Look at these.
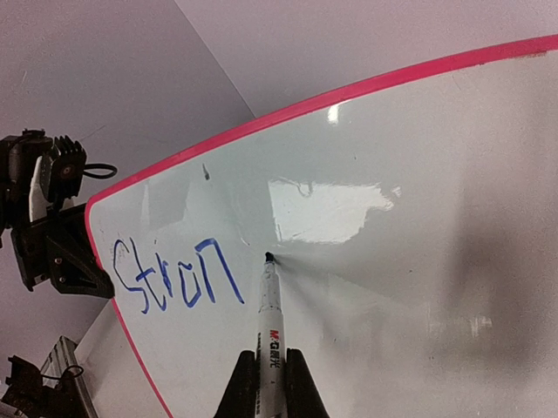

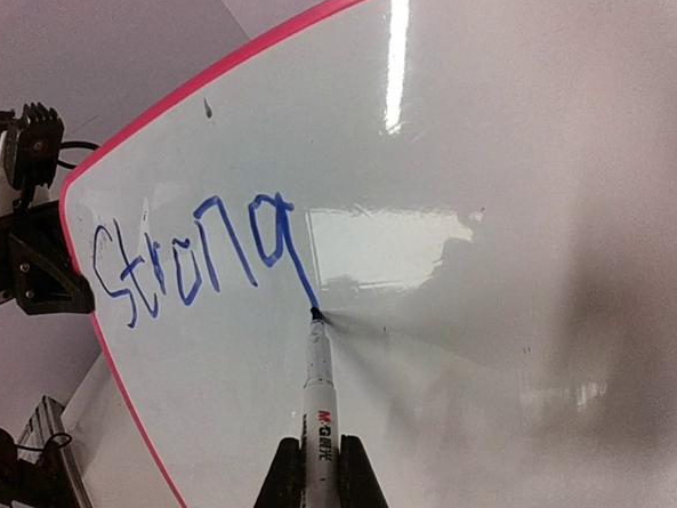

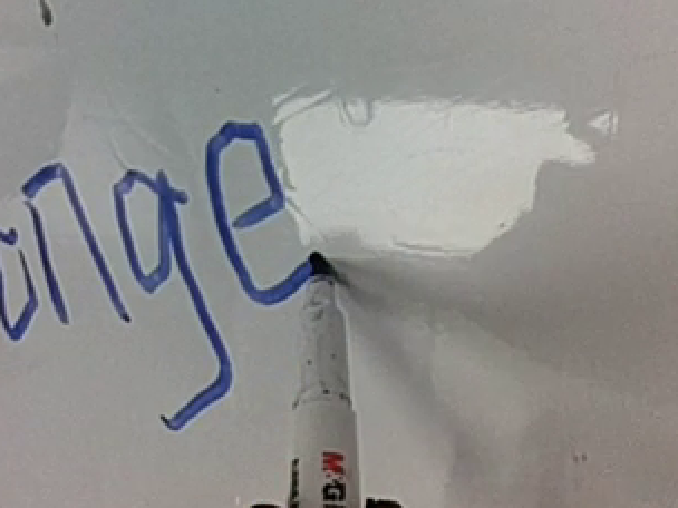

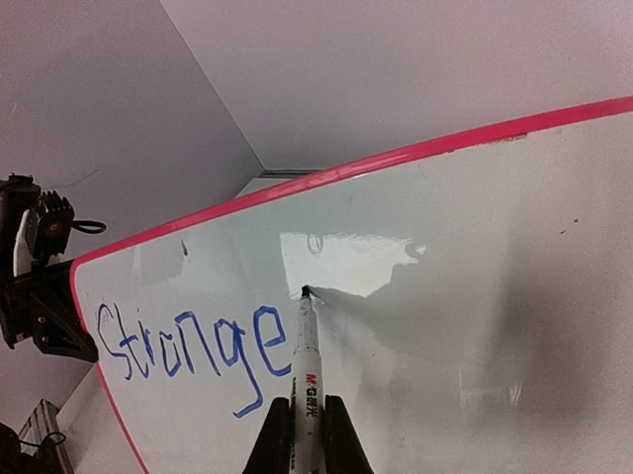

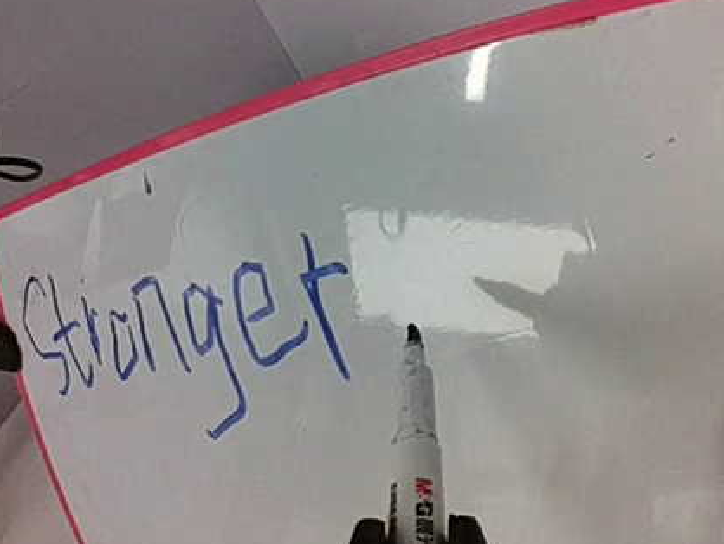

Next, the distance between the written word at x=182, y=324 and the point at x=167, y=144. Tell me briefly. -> Best guess: 2.6 inches.
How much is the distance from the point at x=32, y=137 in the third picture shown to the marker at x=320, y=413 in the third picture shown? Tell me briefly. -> Best guess: 3.9 inches.
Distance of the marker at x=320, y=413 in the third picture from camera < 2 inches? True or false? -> False
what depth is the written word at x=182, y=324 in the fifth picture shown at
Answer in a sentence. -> It's 8.4 inches away.
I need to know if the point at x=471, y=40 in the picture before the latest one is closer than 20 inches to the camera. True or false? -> True
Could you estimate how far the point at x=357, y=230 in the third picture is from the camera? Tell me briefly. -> Roughly 5.4 inches from the viewpoint.
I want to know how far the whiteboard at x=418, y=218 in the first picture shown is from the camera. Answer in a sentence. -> It's roughly 4.2 inches from the lens.
